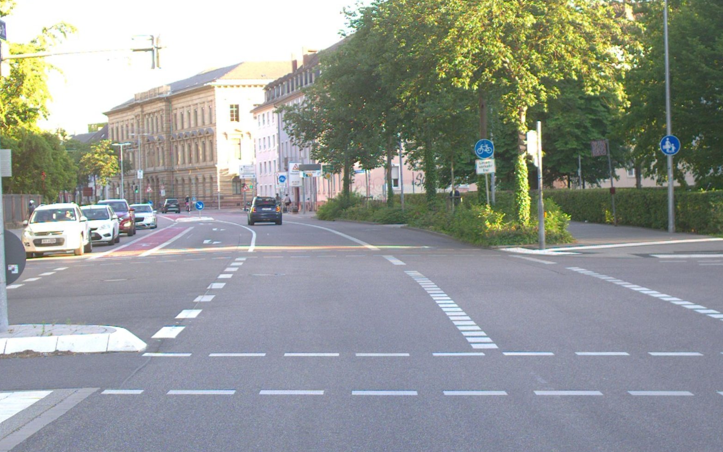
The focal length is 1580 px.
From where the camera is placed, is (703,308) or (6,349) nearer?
(6,349)

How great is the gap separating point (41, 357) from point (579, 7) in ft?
92.9

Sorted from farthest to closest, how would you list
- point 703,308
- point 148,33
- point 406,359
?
point 148,33 > point 703,308 > point 406,359

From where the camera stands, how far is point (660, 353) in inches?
607

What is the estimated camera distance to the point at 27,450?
31.1ft

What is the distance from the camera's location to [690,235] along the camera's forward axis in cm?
4485

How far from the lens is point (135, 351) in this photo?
15.3 metres

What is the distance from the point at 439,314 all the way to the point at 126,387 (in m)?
8.25

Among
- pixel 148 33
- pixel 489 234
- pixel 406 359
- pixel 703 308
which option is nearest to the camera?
pixel 406 359

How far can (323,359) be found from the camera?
48.6 feet

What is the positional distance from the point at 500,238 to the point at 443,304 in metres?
23.2

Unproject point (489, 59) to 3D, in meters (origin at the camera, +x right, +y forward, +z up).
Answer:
(3.50, 43.49, 4.54)

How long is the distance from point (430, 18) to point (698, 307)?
23.5 m

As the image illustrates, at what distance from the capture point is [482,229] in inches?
1856

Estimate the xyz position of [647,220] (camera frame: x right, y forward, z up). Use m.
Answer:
(9.72, 53.79, 0.17)

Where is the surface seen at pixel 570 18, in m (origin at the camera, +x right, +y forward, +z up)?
(5.47, 41.38, 5.40)

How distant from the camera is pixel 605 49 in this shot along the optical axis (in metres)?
50.0

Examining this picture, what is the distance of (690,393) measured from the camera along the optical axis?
484 inches

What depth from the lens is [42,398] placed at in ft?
39.1

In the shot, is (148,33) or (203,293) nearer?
(203,293)

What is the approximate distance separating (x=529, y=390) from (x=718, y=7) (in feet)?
122

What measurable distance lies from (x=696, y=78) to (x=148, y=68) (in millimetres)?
17123

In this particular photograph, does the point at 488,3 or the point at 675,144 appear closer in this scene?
the point at 488,3
